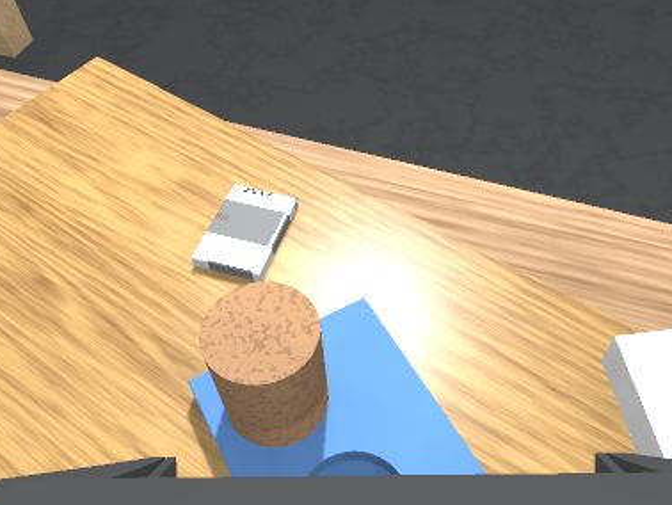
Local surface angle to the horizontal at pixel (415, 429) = 0°
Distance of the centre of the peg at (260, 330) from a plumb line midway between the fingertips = 7.1 cm
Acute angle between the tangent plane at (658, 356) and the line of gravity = 90°
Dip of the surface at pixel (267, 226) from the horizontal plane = 0°
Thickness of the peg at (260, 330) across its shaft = 4.0 cm
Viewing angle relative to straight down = 38°
